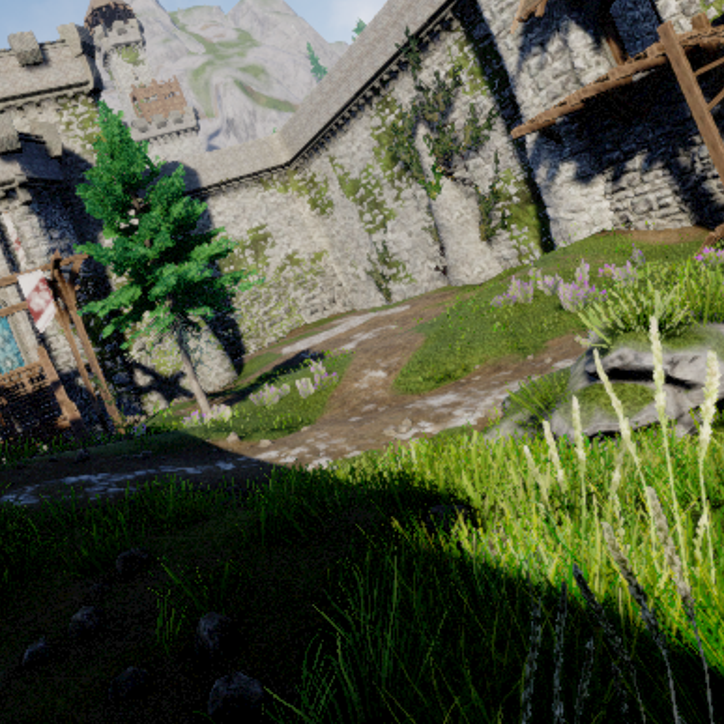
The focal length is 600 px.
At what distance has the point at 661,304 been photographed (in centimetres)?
787

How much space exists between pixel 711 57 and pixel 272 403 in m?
17.0

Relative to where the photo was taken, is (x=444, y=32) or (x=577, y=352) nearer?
(x=577, y=352)

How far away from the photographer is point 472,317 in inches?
751

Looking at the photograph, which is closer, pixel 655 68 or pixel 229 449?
pixel 229 449

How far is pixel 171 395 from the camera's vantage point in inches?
1282

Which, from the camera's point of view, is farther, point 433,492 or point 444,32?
point 444,32

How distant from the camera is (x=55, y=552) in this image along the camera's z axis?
6.74m

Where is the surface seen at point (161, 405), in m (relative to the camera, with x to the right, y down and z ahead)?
(-11.08, 2.31, 32.11)

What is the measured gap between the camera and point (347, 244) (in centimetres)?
4581

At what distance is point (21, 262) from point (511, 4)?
81.1ft

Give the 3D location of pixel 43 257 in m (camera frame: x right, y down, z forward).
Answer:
(-16.02, -5.27, 27.82)

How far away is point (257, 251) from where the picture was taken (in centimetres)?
4574

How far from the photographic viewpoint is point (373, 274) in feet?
145

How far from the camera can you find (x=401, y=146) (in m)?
35.9

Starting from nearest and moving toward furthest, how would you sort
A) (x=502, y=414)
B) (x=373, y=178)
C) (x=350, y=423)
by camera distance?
(x=502, y=414)
(x=350, y=423)
(x=373, y=178)

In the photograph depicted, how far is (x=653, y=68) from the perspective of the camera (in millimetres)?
20428

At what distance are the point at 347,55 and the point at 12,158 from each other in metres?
21.0

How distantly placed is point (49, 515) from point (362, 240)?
1481 inches

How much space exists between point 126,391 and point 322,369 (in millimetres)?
16637

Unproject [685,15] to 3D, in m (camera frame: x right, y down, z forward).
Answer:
(9.96, -10.87, 19.34)

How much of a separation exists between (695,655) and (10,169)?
32324mm

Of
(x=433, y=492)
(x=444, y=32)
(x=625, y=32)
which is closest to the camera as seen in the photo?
(x=433, y=492)
